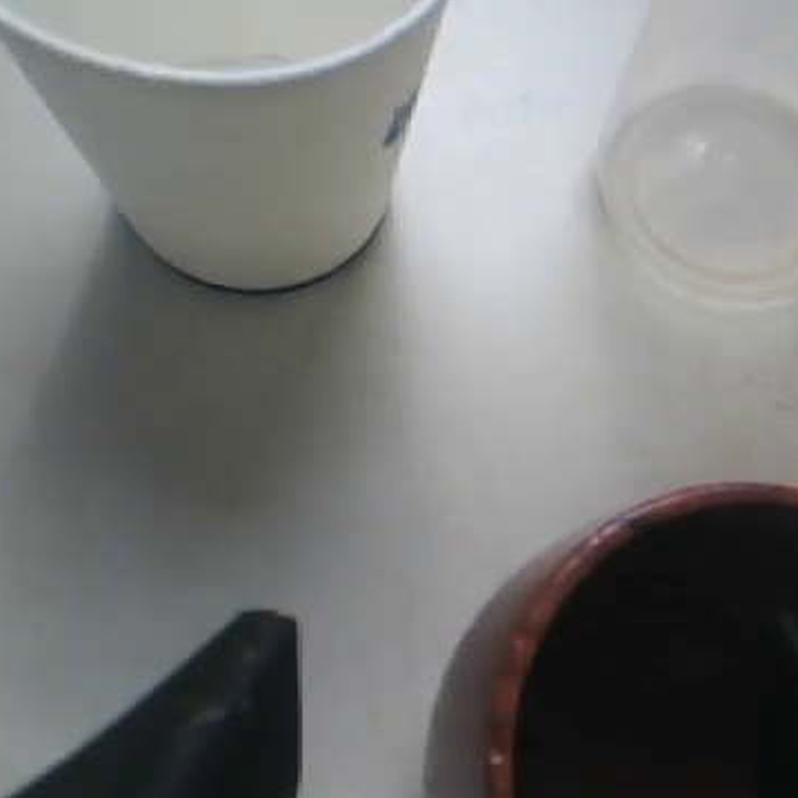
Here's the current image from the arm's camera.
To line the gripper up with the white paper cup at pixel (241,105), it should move 39 mm to the left and 57 mm up.
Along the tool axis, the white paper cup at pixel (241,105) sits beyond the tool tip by 52 mm.
